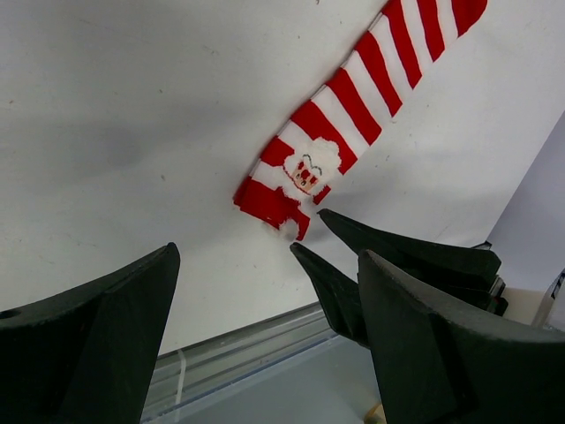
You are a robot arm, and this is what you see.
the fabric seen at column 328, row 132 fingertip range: 5 inches
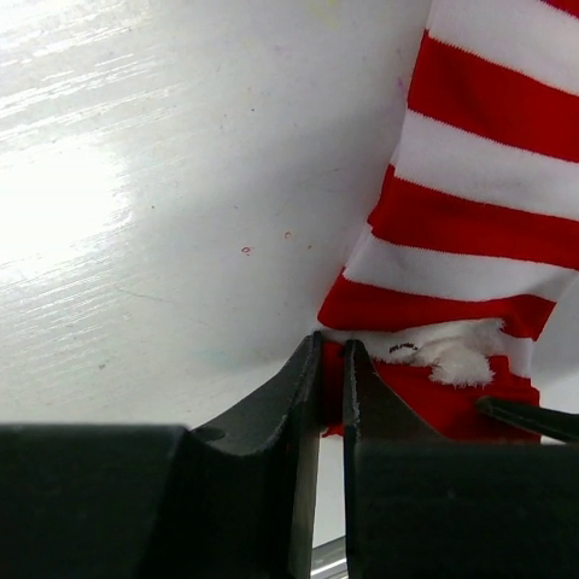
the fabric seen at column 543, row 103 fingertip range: 4 inches
